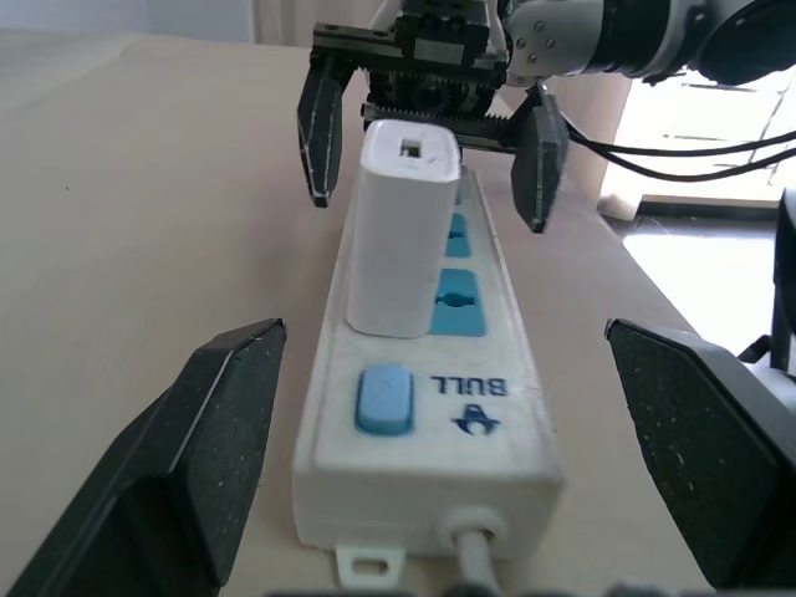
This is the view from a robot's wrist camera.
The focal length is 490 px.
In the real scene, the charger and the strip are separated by 1.6 in, point to point.
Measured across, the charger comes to 0.9 in.
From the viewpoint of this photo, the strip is 4.5 in away.
